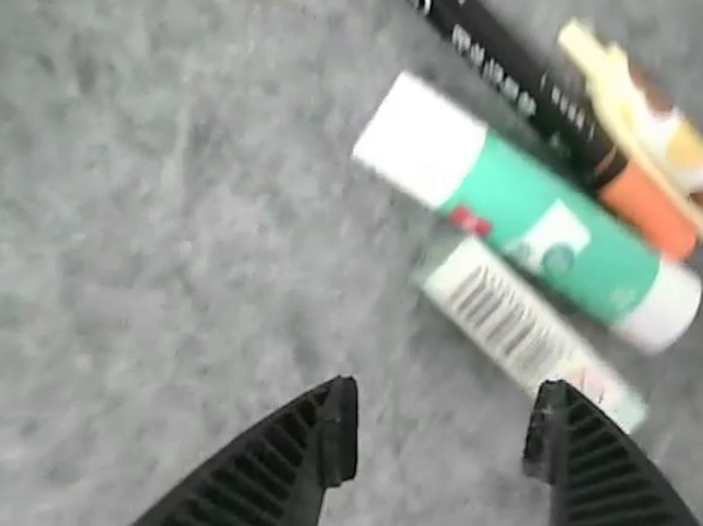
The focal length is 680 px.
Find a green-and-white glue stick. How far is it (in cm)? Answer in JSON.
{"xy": [421, 142], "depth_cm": 13.8}
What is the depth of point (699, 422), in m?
0.177
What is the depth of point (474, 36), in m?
0.147
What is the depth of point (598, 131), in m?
0.154
